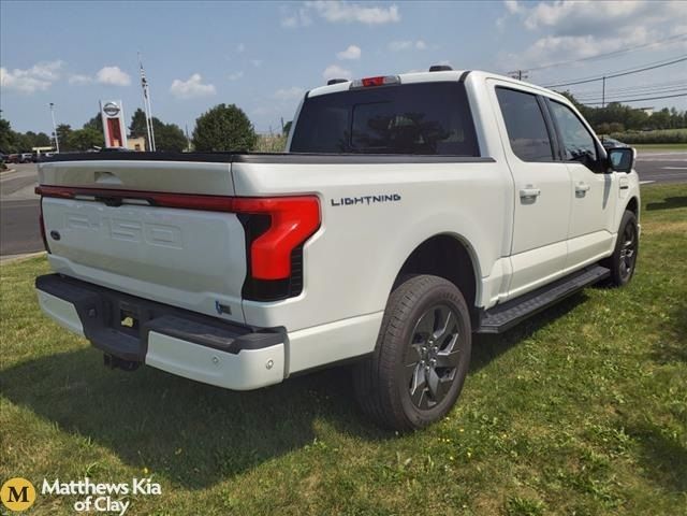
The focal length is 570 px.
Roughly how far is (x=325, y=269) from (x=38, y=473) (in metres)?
1.83

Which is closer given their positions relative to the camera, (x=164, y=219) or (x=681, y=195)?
(x=164, y=219)

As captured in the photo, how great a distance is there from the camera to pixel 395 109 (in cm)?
401

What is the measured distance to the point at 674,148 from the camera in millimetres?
52156

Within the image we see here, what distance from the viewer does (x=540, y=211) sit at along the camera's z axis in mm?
3967

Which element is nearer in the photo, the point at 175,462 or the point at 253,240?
the point at 253,240

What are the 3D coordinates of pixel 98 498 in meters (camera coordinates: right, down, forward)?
(-1.16, 1.13, 2.68)

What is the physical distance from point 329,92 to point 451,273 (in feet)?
5.79

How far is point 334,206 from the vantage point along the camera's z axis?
246 centimetres

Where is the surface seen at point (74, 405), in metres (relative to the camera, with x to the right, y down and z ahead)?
(-1.69, 0.93, 3.57)

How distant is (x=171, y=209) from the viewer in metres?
2.55

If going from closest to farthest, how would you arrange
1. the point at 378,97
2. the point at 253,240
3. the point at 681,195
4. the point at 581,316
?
1. the point at 253,240
2. the point at 378,97
3. the point at 581,316
4. the point at 681,195

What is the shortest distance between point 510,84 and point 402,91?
772 mm

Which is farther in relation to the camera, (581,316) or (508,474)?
(581,316)

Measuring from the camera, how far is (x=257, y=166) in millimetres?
2246

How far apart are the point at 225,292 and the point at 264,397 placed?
136 centimetres

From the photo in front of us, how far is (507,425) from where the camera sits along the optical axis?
10.5 ft

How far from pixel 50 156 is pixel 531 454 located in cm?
314

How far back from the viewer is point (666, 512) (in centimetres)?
248

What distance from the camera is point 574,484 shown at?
2678mm

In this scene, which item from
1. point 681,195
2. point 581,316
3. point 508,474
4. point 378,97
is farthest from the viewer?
point 681,195

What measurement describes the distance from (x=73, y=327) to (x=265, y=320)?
56.2 inches

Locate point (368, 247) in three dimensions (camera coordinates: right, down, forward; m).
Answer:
(0.12, -0.05, 2.63)
